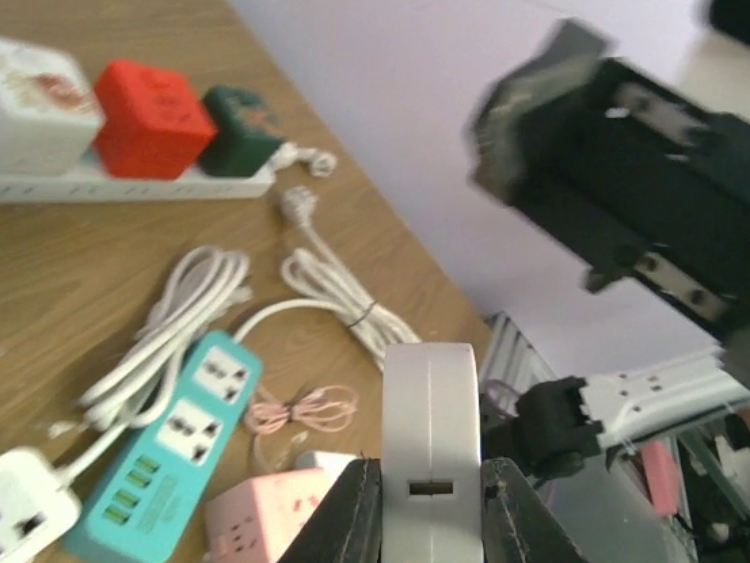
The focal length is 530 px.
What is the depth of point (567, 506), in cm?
70.3
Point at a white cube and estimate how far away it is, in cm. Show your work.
Pixel: (50, 118)
Edge pixels: (51, 49), (51, 174)
Size in the image = 174 - 49 = 125 px
Actual size ≈ 7.5 cm
Depth = focal length * actual size / size in the image = 530 * 7.5 / 125 = 31.8 cm
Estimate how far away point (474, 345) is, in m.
0.737
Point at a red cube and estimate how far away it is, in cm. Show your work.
Pixel: (156, 132)
Edge pixels: (155, 68), (155, 178)
Size in the image = 178 - 68 = 110 px
Actual size ≈ 7.9 cm
Depth = focal length * actual size / size in the image = 530 * 7.9 / 110 = 38.1 cm
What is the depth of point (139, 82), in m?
0.368
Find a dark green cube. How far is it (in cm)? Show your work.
Pixel: (250, 136)
Edge pixels: (239, 176), (245, 90)
Size in the image = sqrt((245 - 239)^2 + (176 - 90)^2) = 86 px
Actual size ≈ 7.4 cm
Depth = focal length * actual size / size in the image = 530 * 7.4 / 86 = 45.6 cm
